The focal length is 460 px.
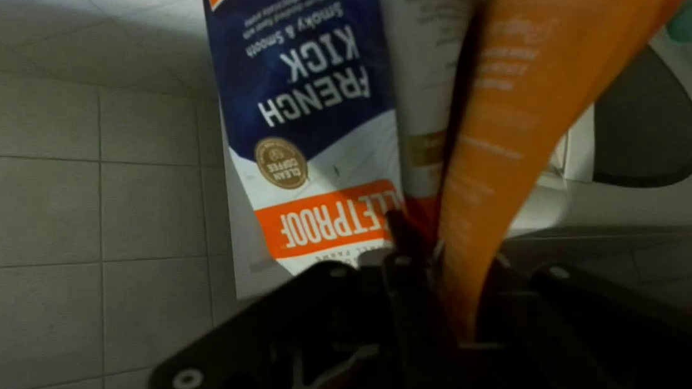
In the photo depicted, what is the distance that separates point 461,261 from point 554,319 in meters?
0.03

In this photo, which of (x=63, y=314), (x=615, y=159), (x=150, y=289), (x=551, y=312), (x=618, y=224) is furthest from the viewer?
(x=150, y=289)

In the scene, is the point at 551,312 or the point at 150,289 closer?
the point at 551,312

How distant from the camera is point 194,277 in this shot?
0.51 metres

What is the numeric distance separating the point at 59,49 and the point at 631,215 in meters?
0.52

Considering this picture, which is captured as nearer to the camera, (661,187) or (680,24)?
(680,24)

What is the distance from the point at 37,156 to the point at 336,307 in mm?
478

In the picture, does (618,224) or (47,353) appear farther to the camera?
(47,353)

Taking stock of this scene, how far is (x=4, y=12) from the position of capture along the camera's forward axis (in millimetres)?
391

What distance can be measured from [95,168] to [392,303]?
48.6 cm

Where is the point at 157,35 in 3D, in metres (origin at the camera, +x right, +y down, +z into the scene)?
(-0.190, -0.160, 0.455)

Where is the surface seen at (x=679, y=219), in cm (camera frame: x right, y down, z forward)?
(25.7, 1.9, 36.5)

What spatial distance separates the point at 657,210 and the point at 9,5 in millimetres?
550

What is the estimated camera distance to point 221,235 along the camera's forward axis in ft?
1.79

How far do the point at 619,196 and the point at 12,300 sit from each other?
0.51 meters

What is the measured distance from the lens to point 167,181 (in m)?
0.53

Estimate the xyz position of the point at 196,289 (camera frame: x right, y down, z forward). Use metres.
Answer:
(-0.167, 0.107, 0.508)

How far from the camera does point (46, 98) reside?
48.7 cm

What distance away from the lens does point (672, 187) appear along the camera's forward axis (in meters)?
0.38

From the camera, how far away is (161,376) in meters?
0.08

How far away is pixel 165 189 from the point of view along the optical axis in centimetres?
52.7

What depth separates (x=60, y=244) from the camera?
1.474 feet

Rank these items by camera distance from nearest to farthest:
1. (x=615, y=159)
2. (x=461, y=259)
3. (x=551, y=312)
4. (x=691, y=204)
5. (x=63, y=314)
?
(x=551, y=312) < (x=461, y=259) < (x=615, y=159) < (x=691, y=204) < (x=63, y=314)
